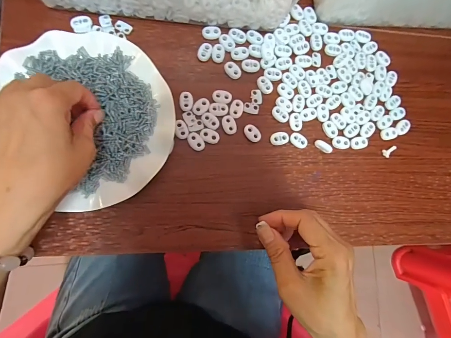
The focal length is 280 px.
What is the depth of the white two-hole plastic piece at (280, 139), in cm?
33.6
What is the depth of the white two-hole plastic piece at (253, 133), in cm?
33.1
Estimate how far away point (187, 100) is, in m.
0.32
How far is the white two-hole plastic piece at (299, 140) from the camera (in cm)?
34.0
